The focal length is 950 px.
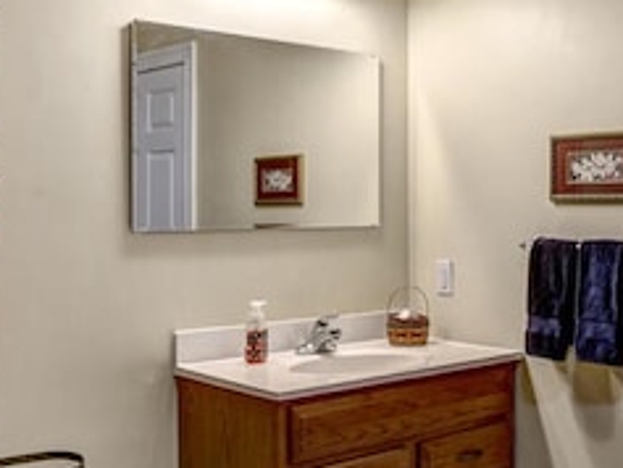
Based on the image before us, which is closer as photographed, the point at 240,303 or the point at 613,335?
the point at 613,335

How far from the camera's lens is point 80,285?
2.70 metres

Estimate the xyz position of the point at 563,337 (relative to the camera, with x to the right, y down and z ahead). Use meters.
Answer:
(0.73, 0.30, 2.70)

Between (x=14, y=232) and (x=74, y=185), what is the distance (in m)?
0.20

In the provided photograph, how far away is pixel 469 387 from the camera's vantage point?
2.83m

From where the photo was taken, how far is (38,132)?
8.68ft

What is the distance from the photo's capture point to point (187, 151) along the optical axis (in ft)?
9.46

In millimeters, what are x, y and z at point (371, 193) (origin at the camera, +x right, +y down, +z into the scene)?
(211, -139, 3264)

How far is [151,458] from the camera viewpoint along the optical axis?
2.83 metres

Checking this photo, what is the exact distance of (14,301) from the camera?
8.54 ft

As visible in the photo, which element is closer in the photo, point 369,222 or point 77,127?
point 77,127

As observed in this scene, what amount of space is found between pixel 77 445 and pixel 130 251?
532 mm

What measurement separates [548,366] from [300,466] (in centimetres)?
85

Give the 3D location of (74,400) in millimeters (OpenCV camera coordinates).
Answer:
(-603, 440, 2704)

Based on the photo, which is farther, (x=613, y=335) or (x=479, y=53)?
(x=479, y=53)

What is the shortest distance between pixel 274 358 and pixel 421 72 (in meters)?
1.11

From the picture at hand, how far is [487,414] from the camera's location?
288 cm

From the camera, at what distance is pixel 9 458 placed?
2575mm

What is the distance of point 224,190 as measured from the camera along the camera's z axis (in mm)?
2955

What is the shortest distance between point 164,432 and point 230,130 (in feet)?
2.95

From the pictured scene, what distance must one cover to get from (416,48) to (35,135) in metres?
1.32
